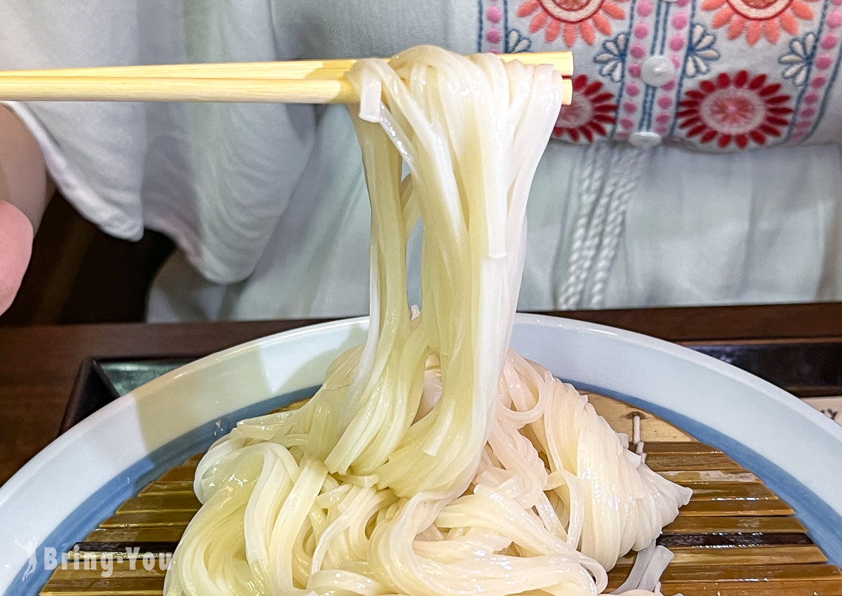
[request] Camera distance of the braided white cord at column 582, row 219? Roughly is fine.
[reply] 41 cm
